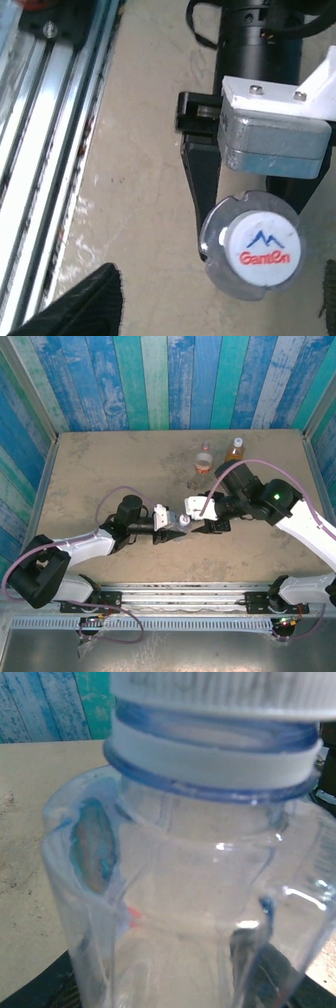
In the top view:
How far laterally do the gripper fingers have to travel to be aligned with the metal rail at 18,131?
(A) right 0.21 m
(B) left 0.21 m
Answer: B
How far should I advance the hand so its fingertips are level with the white cap at 261,249?
(A) 0.03 m
(B) 0.02 m
(C) 0.01 m
(D) 0.04 m
Answer: D
Along the viewing direction, how far away is the metal rail at 18,131?
(A) 1.10 m
(B) 0.62 m
(C) 0.20 m
(D) 0.35 m
Answer: D
